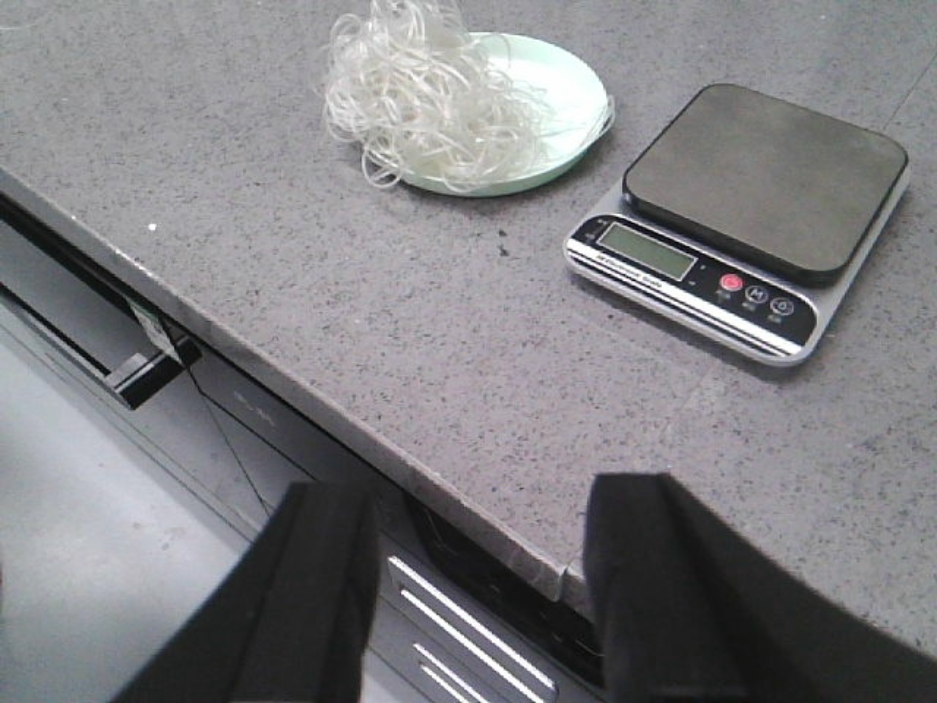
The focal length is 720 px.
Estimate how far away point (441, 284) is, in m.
0.436
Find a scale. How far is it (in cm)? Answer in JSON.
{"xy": [740, 227], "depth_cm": 41.0}
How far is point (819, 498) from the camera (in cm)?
34.5
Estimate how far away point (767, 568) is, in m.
0.085
